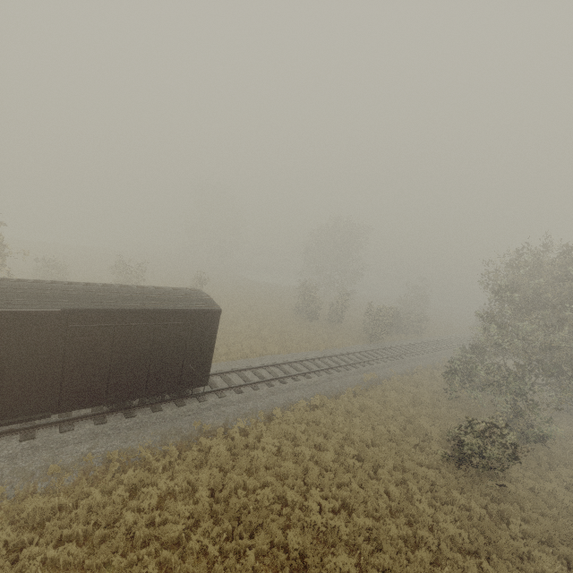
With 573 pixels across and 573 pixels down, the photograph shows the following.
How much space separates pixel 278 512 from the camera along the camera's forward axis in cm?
970

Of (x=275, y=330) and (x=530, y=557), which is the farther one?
(x=275, y=330)

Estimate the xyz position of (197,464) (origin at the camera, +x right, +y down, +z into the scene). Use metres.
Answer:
(-3.20, 6.38, 10.28)

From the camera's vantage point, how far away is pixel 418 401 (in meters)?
19.6

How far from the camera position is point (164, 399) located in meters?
12.5

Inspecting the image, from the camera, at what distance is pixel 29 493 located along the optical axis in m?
8.36

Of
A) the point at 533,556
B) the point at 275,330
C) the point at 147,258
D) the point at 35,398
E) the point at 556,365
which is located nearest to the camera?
the point at 35,398

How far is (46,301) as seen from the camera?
884 centimetres

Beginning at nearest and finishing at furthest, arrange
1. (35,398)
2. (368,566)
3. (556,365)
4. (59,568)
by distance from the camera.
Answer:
(59,568)
(368,566)
(35,398)
(556,365)

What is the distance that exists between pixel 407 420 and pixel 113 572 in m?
15.2

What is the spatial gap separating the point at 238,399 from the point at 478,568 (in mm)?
10648

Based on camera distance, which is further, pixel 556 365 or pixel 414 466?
pixel 556 365

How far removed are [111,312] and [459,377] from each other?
20927 mm

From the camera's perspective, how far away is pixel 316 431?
546 inches

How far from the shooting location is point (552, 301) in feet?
52.4

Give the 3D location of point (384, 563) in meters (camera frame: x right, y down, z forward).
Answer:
(2.91, 8.23, 8.51)

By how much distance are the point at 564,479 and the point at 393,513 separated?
35.1 ft

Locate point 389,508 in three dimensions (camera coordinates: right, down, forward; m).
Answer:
(3.72, 8.08, 10.40)

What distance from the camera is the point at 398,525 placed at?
9953 mm

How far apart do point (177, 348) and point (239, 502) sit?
5.83 metres

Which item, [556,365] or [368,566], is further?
[556,365]
